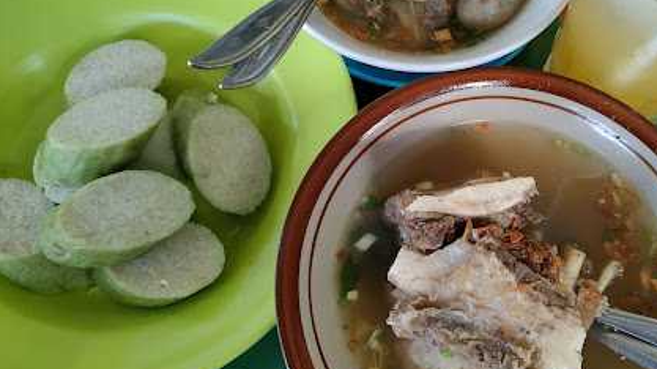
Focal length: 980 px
The range from the camera to pixel (x=136, y=63) is 0.474 meters.
Pixel (x=181, y=145) lies at a distance from the metal spoon at (x=267, y=27) of about 0.069 meters.
Seen from the camera, the sliced rice cake at (x=115, y=219) lies at a depth of 0.410 meters.
The camera is separated from the blue saucer under bowl at (x=404, y=76) by 0.465 meters.
Relative to the camera, the metal spoon at (x=267, y=27) sits at a depth of 0.437 meters.
